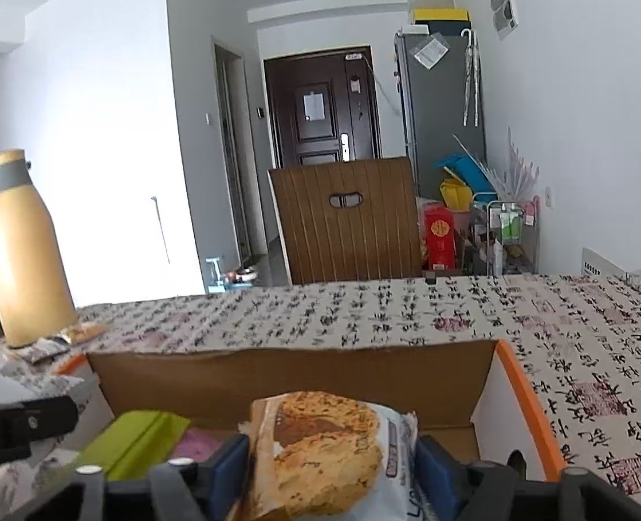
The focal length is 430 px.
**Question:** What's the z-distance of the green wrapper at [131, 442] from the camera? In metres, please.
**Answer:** 0.21m

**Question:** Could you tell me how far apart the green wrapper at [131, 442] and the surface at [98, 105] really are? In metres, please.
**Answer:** 3.03m

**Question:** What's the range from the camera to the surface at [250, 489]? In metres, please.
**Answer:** 0.11m

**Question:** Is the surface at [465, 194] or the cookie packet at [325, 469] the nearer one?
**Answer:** the cookie packet at [325, 469]

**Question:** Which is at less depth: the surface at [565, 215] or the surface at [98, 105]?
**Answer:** the surface at [565, 215]

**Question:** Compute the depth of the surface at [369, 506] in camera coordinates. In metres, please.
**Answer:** 0.10m

